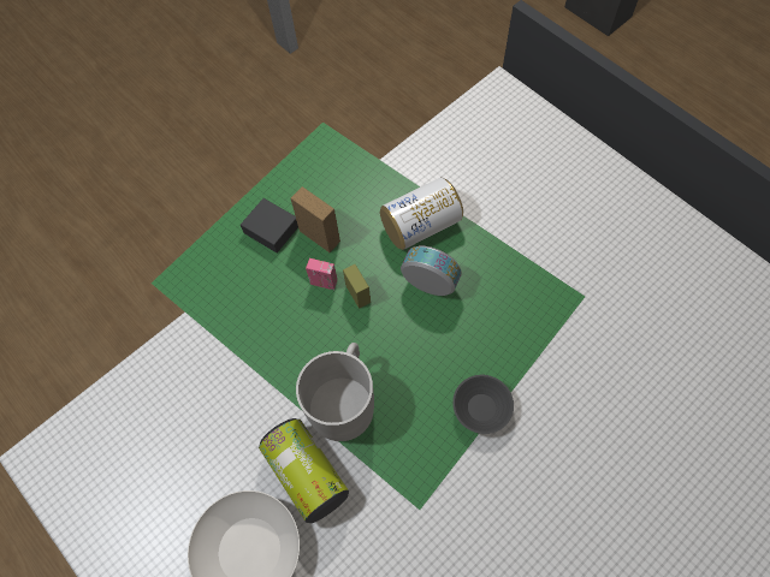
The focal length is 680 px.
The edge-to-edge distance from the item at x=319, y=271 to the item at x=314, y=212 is 42 mm.
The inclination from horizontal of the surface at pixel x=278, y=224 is 0 degrees.
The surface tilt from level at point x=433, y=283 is 90 degrees.
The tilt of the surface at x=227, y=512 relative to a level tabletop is 47 degrees.
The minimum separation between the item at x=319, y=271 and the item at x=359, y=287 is 15 mm.
